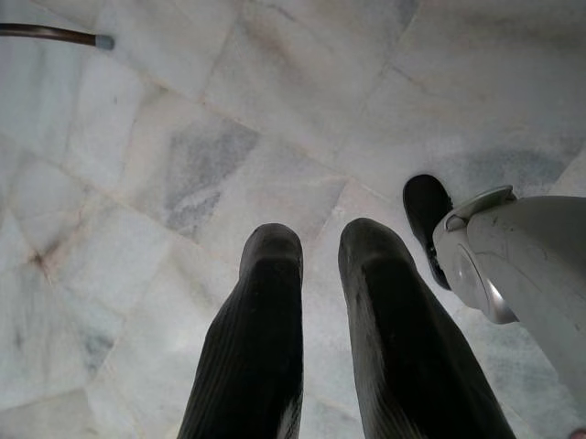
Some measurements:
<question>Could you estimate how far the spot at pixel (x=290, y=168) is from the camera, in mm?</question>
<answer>684</answer>
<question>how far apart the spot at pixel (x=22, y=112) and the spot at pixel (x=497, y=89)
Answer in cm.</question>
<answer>97.3</answer>
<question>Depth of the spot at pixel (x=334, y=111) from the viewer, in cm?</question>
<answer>65.3</answer>
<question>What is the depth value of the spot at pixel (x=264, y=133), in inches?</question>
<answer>27.1</answer>
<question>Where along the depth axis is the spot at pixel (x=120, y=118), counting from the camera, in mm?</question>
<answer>771</answer>
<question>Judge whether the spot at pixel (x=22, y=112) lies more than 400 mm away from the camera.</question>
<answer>yes</answer>
